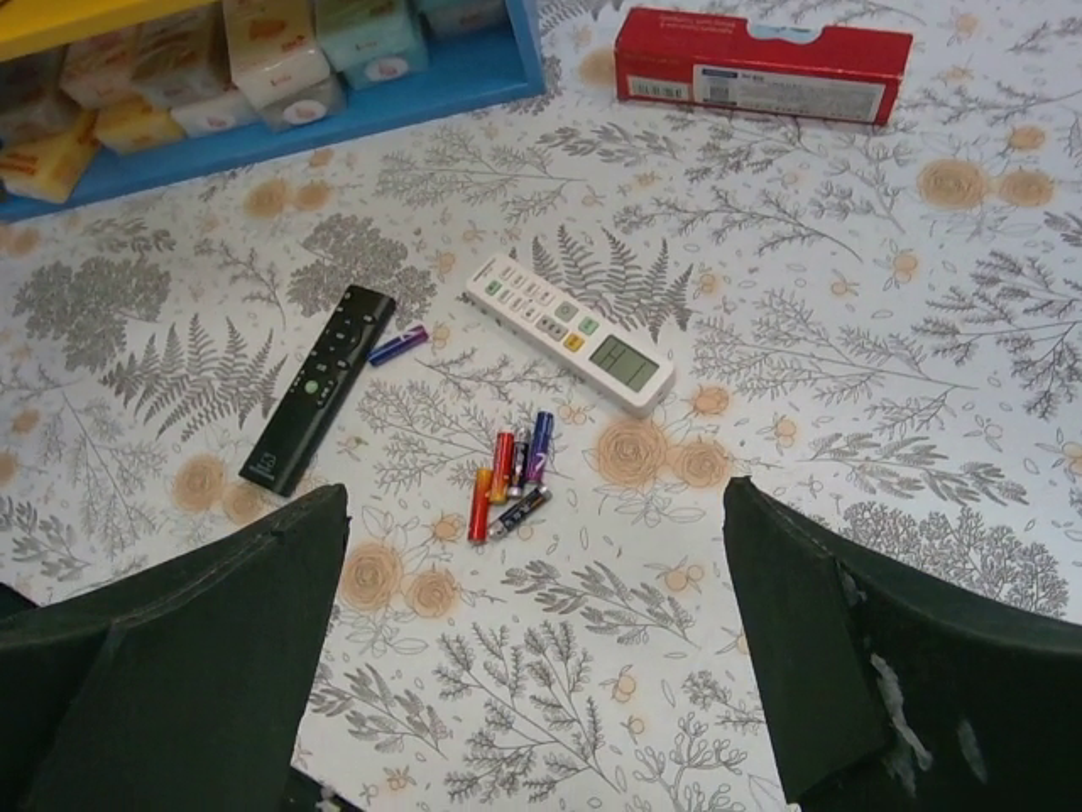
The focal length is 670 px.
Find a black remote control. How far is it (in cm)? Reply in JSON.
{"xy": [291, 438], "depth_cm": 42.5}
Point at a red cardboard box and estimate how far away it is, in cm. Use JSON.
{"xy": [712, 60], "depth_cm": 43.2}
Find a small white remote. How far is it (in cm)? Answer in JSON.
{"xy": [602, 354], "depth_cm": 39.8}
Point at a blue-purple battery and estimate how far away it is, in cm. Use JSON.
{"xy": [543, 430], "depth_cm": 39.8}
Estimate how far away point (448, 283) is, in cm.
46.4
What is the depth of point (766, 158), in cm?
44.8
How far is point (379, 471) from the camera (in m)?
0.421
